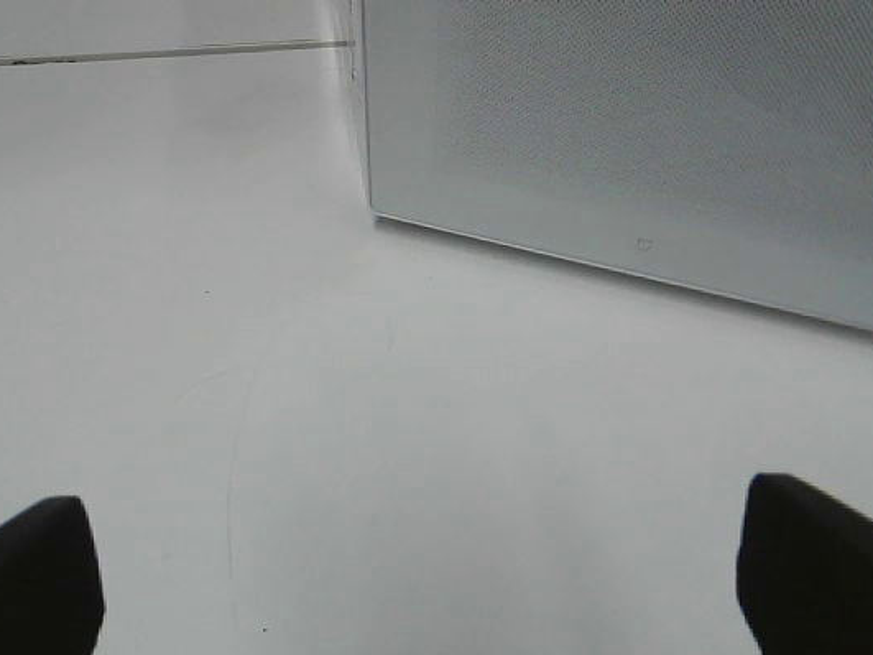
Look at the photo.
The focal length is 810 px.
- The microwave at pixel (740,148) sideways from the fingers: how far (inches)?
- Right: 6.3 inches
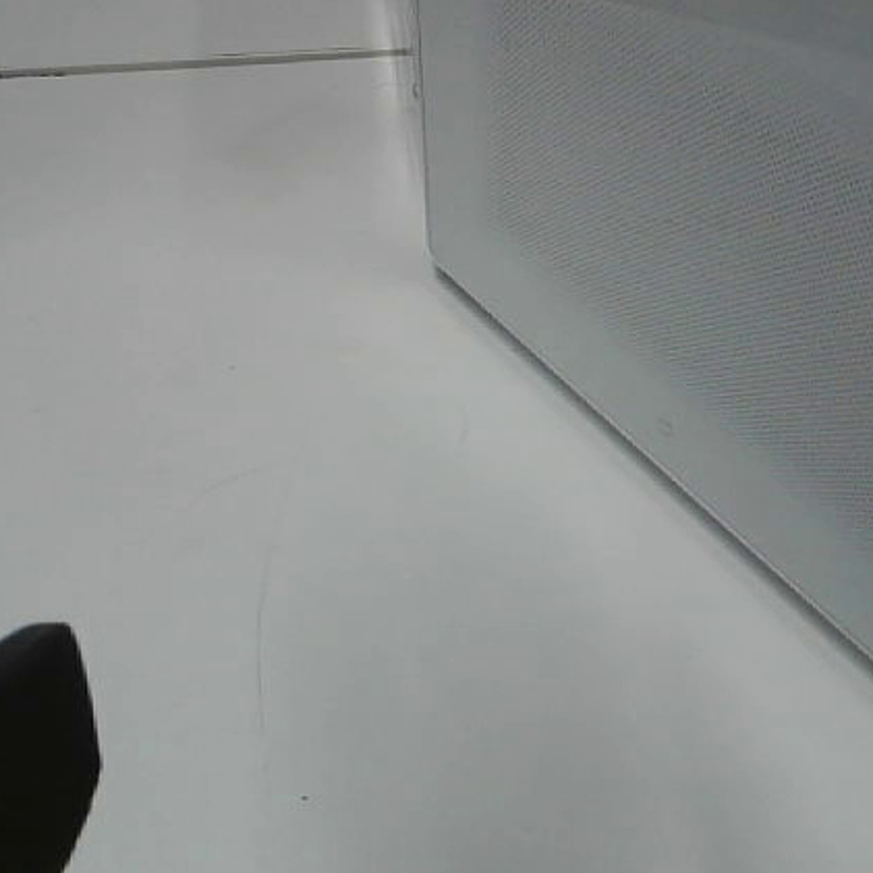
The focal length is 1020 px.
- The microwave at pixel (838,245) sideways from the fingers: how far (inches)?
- Right: 4.1 inches
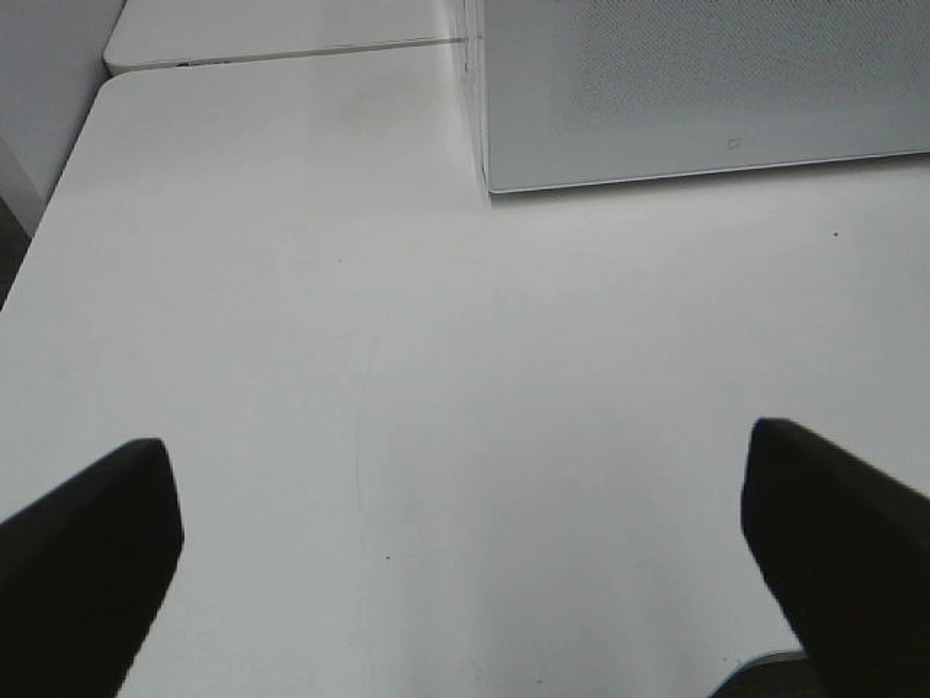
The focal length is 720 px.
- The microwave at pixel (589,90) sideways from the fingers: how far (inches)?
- Right: 3.5 inches
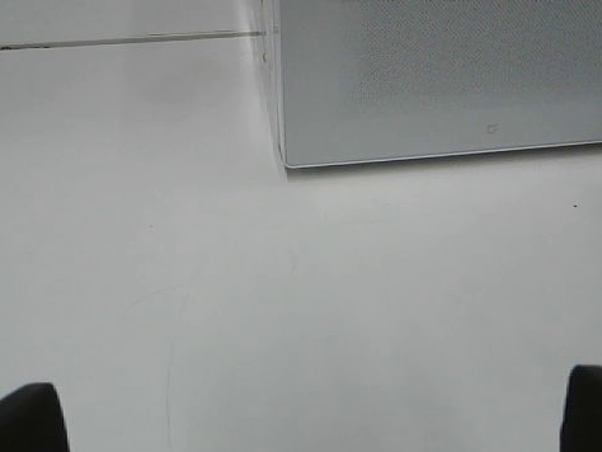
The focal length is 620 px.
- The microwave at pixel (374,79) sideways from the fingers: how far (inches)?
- Right: 1.9 inches
